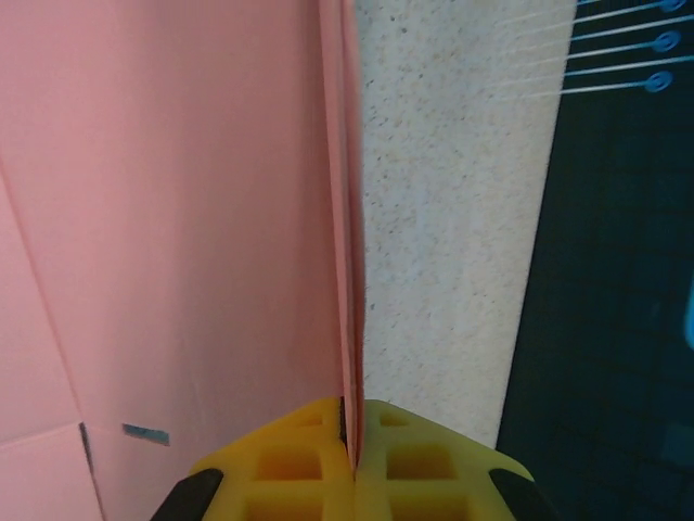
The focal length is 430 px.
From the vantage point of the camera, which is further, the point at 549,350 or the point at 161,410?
the point at 549,350

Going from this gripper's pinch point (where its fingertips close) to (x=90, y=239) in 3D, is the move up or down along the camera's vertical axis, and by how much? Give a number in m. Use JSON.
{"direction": "up", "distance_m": 0.043}

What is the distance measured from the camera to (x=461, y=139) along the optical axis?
0.32 m

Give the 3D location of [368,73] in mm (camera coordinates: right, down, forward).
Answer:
(11, -108, 238)

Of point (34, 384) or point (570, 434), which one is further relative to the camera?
point (570, 434)

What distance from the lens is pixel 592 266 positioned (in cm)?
41.9

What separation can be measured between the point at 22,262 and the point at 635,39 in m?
0.52

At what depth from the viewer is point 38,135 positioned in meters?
0.13

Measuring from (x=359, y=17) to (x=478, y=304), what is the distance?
0.26 m

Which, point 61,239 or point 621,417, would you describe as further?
point 621,417

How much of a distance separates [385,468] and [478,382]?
0.37 metres

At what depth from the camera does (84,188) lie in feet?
0.45

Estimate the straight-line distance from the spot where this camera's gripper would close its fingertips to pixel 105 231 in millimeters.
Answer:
107

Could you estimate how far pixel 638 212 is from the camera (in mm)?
396

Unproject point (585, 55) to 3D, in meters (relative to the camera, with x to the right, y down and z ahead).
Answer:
(0.243, -0.215, 0.433)

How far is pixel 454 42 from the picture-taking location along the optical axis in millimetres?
294

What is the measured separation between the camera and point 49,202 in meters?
0.13

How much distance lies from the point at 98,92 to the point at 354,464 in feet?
0.45

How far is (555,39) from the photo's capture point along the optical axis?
1.364 ft

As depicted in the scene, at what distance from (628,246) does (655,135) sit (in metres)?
0.11

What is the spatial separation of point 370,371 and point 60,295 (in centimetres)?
19.1

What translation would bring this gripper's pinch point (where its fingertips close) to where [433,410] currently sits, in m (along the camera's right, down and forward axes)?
(0.069, 0.087, 0.260)

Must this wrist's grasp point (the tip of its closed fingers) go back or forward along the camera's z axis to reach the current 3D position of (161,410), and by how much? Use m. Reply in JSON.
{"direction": "forward", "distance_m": 0.067}

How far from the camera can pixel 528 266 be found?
0.46 metres

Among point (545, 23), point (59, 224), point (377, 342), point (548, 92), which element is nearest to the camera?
point (59, 224)

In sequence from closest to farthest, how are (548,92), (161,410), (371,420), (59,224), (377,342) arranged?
(371,420) < (59,224) < (161,410) < (377,342) < (548,92)

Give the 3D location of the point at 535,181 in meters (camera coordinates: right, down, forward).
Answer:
(0.191, -0.085, 0.433)
